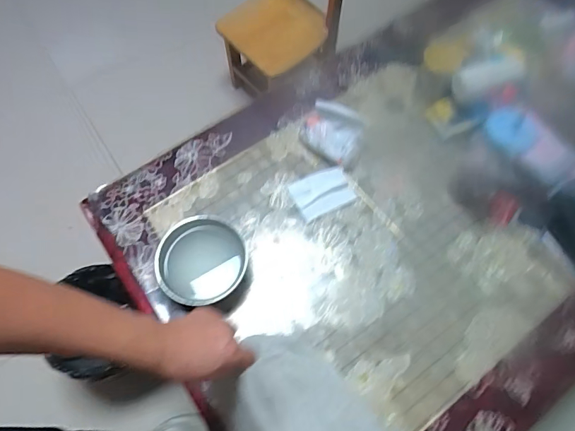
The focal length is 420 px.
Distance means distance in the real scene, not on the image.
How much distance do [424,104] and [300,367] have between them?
0.62m

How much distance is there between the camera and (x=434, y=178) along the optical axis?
853 millimetres

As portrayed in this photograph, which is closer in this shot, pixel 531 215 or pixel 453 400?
pixel 453 400

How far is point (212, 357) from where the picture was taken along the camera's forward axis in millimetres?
451

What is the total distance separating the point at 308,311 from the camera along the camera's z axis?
73.6 centimetres

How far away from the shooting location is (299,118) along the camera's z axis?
0.91 m

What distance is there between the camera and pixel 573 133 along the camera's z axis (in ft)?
2.65

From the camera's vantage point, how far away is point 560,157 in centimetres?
81.0

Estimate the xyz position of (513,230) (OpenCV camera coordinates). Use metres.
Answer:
(0.440, 0.030, 0.809)

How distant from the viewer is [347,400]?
67.5 centimetres

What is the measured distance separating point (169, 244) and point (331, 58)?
2.024 feet

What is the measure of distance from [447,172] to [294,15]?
85.4cm

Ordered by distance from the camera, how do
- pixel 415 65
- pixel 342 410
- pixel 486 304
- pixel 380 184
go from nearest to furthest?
1. pixel 342 410
2. pixel 486 304
3. pixel 380 184
4. pixel 415 65

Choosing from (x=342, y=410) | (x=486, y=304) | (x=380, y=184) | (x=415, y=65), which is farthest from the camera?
(x=415, y=65)

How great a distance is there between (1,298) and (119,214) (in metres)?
0.51

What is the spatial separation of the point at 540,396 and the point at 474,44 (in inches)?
26.46

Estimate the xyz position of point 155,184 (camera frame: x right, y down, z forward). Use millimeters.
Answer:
(-269, -62, 843)

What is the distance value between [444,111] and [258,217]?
1.538 ft

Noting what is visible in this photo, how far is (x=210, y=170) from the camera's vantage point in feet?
2.81

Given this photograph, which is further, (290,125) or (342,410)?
(290,125)

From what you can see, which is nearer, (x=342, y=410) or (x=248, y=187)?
(x=342, y=410)

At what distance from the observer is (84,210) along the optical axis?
812mm

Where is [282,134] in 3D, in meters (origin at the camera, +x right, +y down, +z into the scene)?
(-0.011, -0.174, 0.896)
